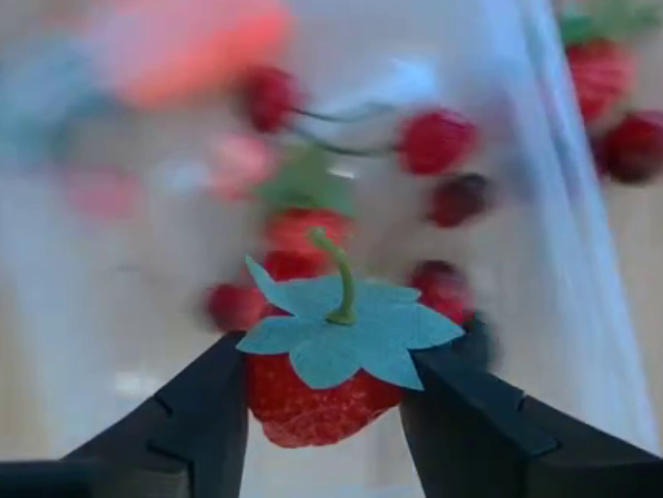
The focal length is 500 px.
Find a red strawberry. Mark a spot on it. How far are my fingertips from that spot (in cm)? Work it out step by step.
Where the fingertips would meet: pixel (336, 356), depth ~ 10.9 cm
Red strawberry: pixel (603, 65), depth ~ 15.4 cm
Forward = object depth - fingertip depth = 15.4 - 10.9 = 4.5 cm
Right of the fingertips ~ 8.7 cm
Down from the fingertips ~ -8.2 cm
Straight-line distance = sqrt(forward**2 + right**2 + down**2) = sqrt(4.5**2 + 8.7**2 + (-8.2)**2) = 12.8 cm
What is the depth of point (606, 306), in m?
0.184
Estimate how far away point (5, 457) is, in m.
0.273
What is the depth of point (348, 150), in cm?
19.9
